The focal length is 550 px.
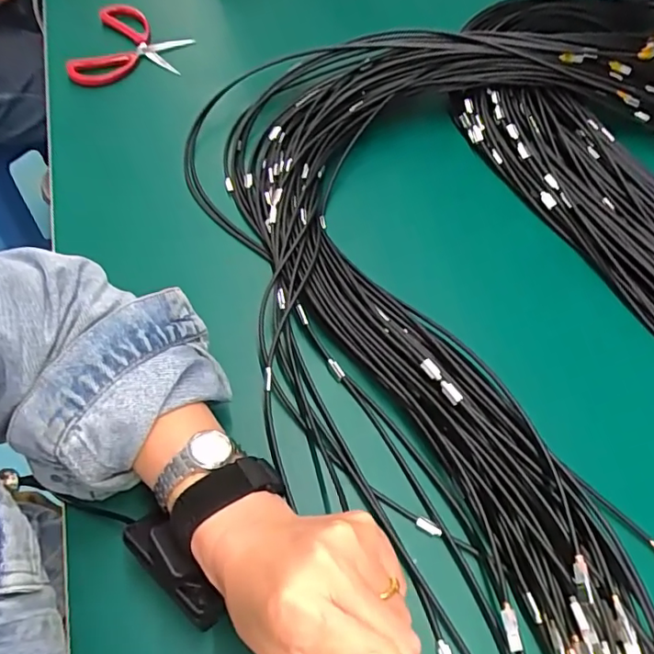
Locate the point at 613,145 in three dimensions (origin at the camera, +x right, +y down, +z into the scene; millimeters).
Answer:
(277, -175, 526)

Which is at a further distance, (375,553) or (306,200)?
(306,200)

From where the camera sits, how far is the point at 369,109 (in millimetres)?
539

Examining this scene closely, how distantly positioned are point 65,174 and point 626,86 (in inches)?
24.02

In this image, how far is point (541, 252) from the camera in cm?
57.8

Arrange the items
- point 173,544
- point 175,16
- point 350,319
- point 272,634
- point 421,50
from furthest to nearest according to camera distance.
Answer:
point 175,16 → point 421,50 → point 350,319 → point 173,544 → point 272,634

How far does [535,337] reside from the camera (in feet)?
1.962

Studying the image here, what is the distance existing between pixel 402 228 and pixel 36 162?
3.071 feet

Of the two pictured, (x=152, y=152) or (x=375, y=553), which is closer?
(x=375, y=553)

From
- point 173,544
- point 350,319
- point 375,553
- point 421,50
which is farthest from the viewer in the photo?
point 421,50

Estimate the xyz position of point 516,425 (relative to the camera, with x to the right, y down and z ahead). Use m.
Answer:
(0.124, 0.064, 0.353)

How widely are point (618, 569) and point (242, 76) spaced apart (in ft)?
1.772

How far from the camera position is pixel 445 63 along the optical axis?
1.813ft

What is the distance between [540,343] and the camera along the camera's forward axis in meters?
0.596

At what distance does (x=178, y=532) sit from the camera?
0.287 metres

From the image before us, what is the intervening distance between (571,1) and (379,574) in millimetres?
675

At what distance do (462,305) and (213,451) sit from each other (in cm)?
40.3

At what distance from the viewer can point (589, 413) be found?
56.8cm

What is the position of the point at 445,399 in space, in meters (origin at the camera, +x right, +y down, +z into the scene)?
(0.081, 0.049, 0.370)

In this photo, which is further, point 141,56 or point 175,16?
point 175,16

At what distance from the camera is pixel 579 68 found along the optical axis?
560 millimetres

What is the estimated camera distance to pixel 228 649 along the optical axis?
0.332 m
